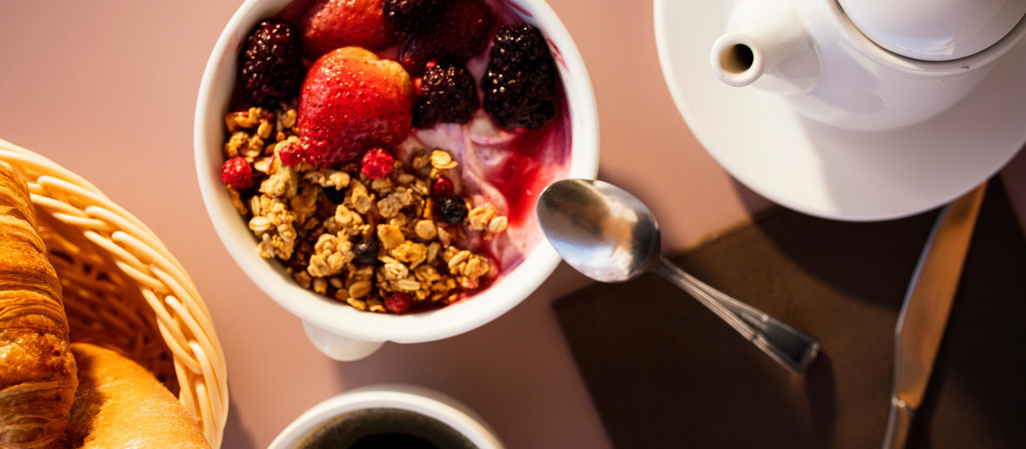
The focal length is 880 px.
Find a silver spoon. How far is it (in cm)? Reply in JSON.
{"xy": [634, 251], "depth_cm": 28.4}
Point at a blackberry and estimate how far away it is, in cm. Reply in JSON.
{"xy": [520, 79], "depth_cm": 26.6}
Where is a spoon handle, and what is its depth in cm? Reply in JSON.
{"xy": [748, 321], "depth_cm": 30.9}
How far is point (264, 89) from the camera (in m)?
0.27
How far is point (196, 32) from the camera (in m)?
0.31
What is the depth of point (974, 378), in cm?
31.2
